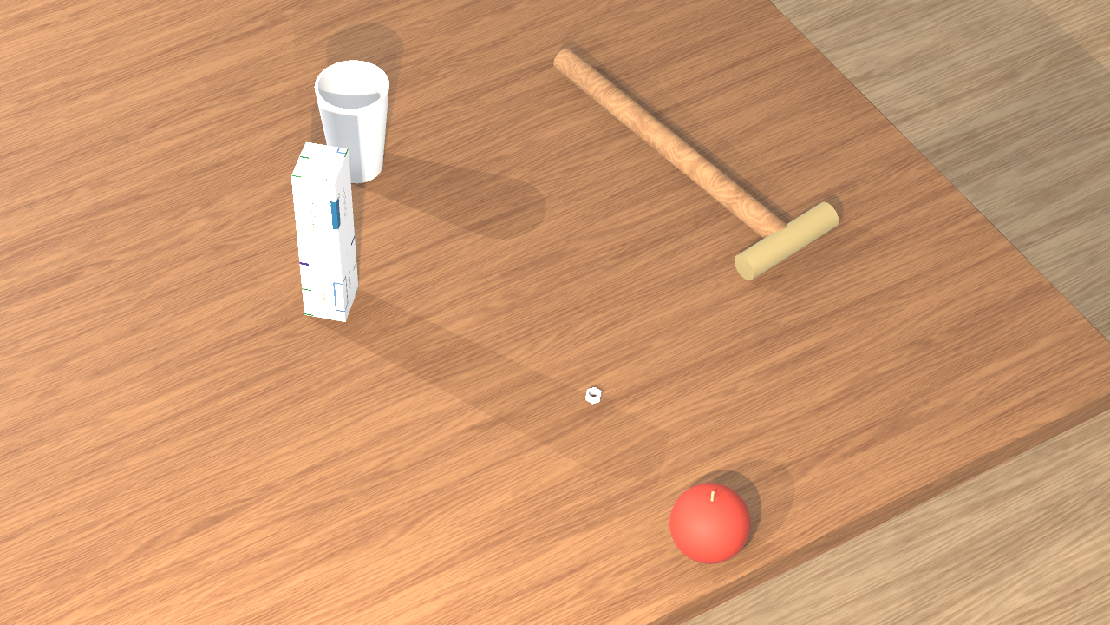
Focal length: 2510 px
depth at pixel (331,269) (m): 2.26
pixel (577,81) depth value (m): 2.50
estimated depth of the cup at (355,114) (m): 2.35
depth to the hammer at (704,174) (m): 2.41
